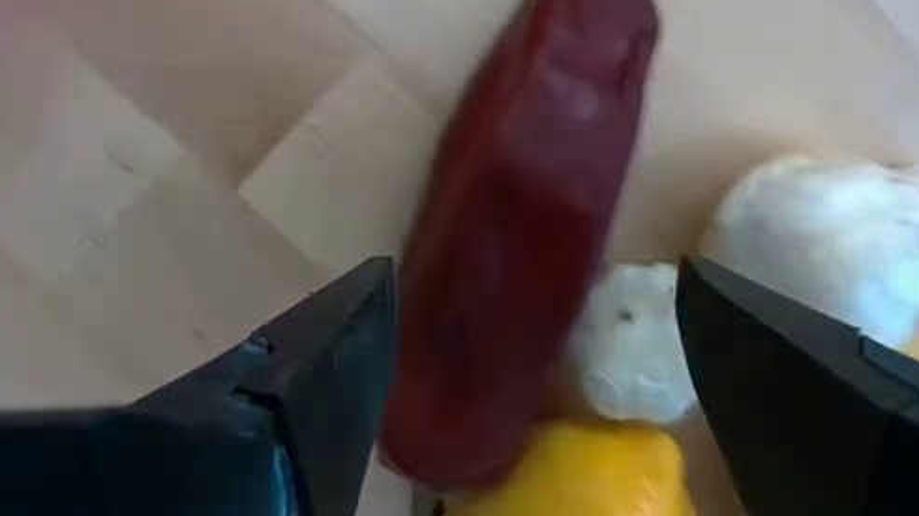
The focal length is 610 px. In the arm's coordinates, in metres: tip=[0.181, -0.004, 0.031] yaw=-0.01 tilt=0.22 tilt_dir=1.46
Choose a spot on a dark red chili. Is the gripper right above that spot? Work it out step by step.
Dark red chili: at (529, 258)
Going straight down, the gripper lands at: (544, 265)
Offset right in the picture ≈ -0.003 m
Offset up in the picture ≈ 0.001 m
Picture right, in the arm's axes = (cos(yaw), sin(yaw)) = (cos(-0.01), sin(-0.01)) = (1.000, -0.010)
Picture up, in the arm's axes = (-sin(yaw), cos(yaw)) = (0.010, 1.000)
Move = offset right * picture right + offset up * picture up = -0.003 * (1.000, -0.010) + 0.001 * (0.010, 1.000) = (-0.003, 0.001) m
Goal = tip + move = (0.181, -0.004) + (-0.003, 0.001) = (0.178, -0.003) m
Length of the move = sqrt((-0.003)^2 + 0.001^2) = 0.003 m
Lined up (within 0.02 m)? 0.003 < 0.02, so yes
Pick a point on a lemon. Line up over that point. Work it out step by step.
Lemon: at (569, 488)
Going straight down, the gripper lands at: (544, 265)
Offset right in the picture ≈ 0.004 m
Offset up in the picture ≈ -0.045 m
Picture right, in the arm's axes = (cos(yaw), sin(yaw)) = (cos(-0.01), sin(-0.01)) = (1.000, -0.010)
Picture up, in the arm's axes = (-sin(yaw), cos(yaw)) = (0.010, 1.000)
Move = offset right * picture right + offset up * picture up = 0.004 * (1.000, -0.010) + (-0.045) * (0.010, 1.000) = (0.004, -0.045) m
Goal = tip + move = (0.181, -0.004) + (0.004, -0.045) = (0.185, -0.049) m
Length of the move = sqrt(0.004^2 + (-0.045)^2) = 0.045 m
Lined up to begin with (within 0.02 m)? 0.045 >= 0.02, so no
